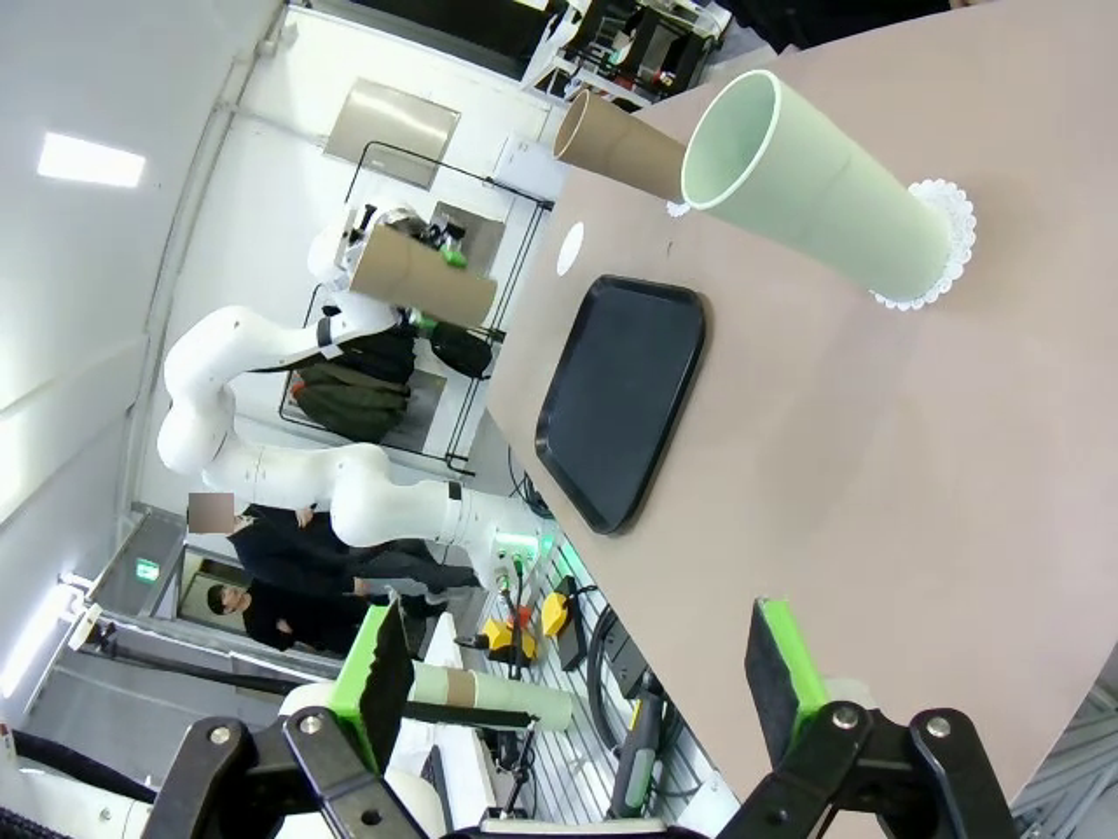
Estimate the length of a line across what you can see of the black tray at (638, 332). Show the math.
Physical size ≈ 26.2 cm
Opposite edges: (575, 502), (658, 285)
Size in the image = √((658 − 575)² + (502 − 285)²) = 232 px
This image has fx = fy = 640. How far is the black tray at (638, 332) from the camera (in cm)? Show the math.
Distance from the camera = focal length × physical size ÷ size in the image = 640 × 26.2 ÷ 232 = 72.3 cm
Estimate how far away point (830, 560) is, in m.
0.371
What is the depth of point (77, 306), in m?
2.452
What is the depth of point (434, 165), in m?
4.014
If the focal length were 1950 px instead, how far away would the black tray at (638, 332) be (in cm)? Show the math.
Distance from the camera = focal length × physical size ÷ size in the image = 1950 × 26.2 ÷ 232 = 220.2 cm
